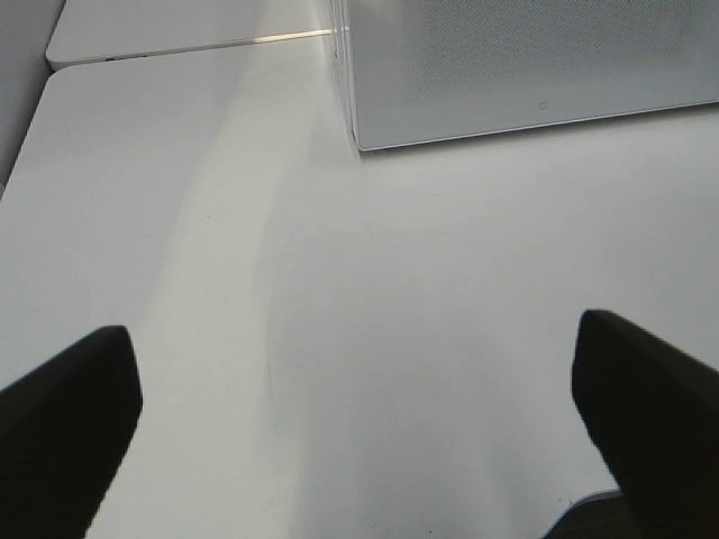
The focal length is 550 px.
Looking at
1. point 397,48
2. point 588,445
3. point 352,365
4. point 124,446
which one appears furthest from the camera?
point 397,48

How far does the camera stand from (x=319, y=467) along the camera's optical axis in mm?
352

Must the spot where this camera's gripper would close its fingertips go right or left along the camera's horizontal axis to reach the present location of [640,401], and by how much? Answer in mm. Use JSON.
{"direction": "right", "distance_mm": 49}

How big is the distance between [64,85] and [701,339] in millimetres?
706

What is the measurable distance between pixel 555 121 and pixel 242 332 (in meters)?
0.350

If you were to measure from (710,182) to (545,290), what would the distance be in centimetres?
19.6

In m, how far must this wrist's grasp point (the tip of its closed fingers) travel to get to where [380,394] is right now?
0.271

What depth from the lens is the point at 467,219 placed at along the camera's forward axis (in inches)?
18.94

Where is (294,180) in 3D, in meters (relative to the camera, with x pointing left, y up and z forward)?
(0.060, 0.062, 0.532)

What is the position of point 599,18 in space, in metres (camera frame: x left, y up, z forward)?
(-0.195, 0.183, 0.451)

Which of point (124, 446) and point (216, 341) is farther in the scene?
point (216, 341)

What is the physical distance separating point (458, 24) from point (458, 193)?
14.4 cm

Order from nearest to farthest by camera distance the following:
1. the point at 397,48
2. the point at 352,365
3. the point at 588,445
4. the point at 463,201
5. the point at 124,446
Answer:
the point at 124,446
the point at 588,445
the point at 352,365
the point at 397,48
the point at 463,201

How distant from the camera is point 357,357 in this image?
0.401 metres

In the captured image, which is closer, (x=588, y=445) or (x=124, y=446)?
(x=124, y=446)

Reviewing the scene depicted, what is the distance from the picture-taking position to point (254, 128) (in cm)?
59.2

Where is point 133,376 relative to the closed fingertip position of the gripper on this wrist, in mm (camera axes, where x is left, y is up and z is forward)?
(49, 3, 1)

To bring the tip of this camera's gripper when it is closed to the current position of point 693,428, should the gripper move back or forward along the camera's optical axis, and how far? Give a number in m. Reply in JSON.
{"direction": "back", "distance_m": 0.038}

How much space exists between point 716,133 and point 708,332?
234 mm

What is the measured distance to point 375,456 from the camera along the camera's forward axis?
1.162 feet

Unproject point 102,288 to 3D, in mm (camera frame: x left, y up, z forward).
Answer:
(211, -36, 462)

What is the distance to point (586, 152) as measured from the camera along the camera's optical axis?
1.726 ft

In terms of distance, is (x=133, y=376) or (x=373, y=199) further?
(x=373, y=199)

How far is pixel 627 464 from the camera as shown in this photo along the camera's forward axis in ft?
0.337

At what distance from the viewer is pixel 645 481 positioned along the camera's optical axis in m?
0.097

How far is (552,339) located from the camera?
0.400 metres

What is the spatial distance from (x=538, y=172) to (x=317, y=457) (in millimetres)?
320
